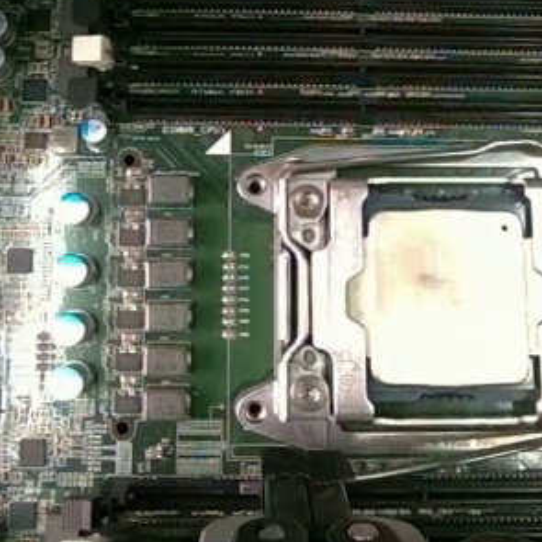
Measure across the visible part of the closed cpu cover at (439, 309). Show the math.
Physical span ≈ 6.9 cm
Edges: (436, 155), (443, 434)
Span in pixels = √((443 − 436)² + (434 − 155)²) = 279 px
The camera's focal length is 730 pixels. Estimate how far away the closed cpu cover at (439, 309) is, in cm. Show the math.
Distance from the camera = focal length × physical span ÷ span in pixels = 730 × 6.9 ÷ 279 = 18.1 cm
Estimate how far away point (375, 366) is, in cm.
17.4
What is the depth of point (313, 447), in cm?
17.6
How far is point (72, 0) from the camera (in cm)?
17.5
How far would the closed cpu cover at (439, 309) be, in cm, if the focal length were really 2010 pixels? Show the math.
Distance from the camera = focal length × physical span ÷ span in pixels = 2010 × 6.9 ÷ 279 = 49.7 cm
